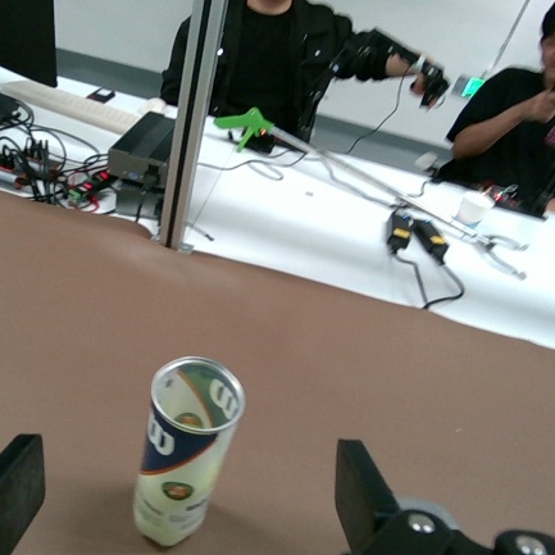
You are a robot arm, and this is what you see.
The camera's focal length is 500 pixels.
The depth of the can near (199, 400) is 44.5 centimeters.
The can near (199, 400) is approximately 6.6 centimeters in width.
